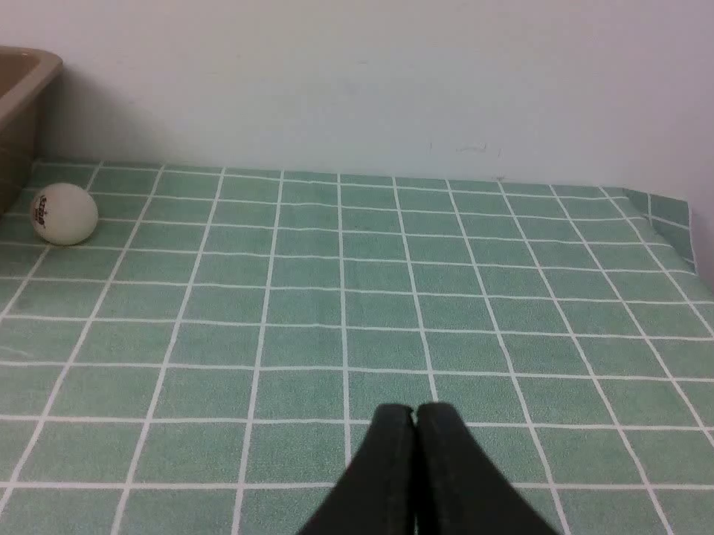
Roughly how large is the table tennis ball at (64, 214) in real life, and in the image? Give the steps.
Real size ≈ 4.1 cm
Opposite edges: (64, 183), (64, 245)
Size in the image = 245 - 183 = 62 px
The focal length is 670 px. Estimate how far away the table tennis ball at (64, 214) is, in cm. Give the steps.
Depth = focal length · real size / size in the image = 670 · 4.1 / 62 = 44.3 cm
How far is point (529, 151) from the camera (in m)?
0.603
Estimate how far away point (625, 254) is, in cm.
52.6
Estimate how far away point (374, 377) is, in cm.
37.4
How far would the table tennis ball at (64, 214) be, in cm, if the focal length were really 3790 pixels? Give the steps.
Depth = focal length · real size / size in the image = 3790 · 4.1 / 62 = 250.6 cm
